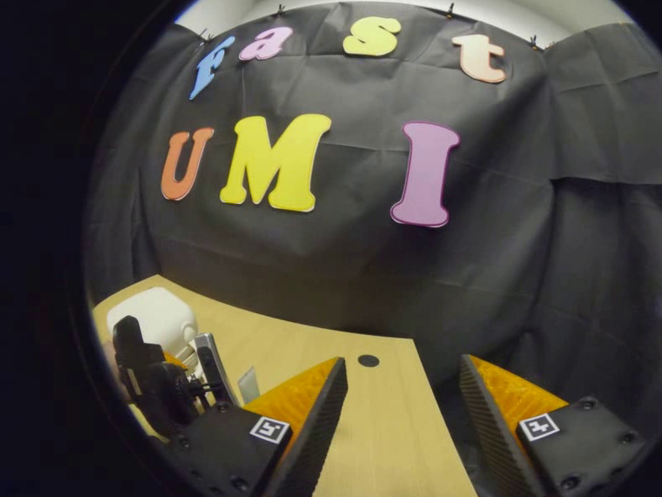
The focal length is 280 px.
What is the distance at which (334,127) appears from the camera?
0.754 metres

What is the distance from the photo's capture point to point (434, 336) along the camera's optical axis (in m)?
0.765

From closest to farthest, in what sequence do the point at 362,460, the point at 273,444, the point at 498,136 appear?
the point at 273,444 → the point at 362,460 → the point at 498,136

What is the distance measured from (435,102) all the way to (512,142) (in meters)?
0.296

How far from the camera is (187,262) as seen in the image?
2.937 ft

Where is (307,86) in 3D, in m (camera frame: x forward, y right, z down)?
(0.768, -0.114, -0.605)

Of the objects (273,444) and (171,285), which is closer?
(273,444)

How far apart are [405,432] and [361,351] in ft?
1.054

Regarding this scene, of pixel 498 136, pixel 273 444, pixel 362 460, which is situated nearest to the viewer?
pixel 273 444

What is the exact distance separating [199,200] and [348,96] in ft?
2.000

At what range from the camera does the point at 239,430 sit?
0.069 meters

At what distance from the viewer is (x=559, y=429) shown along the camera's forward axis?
0.043 meters

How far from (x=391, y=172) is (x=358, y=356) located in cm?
56.3

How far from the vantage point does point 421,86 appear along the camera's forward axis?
70.3cm

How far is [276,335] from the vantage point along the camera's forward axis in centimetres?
73.5

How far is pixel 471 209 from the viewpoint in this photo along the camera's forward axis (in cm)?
72.8

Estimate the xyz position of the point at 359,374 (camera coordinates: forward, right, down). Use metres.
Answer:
(0.574, 0.053, 0.327)

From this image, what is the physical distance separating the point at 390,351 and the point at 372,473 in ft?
1.434

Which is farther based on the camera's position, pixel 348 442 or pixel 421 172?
pixel 421 172

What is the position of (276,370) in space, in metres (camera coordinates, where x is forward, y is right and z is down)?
(0.566, -0.139, 0.305)

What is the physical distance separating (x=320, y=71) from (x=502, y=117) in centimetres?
62.2

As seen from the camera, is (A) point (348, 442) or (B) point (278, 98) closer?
(A) point (348, 442)

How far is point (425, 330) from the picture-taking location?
2.516 feet
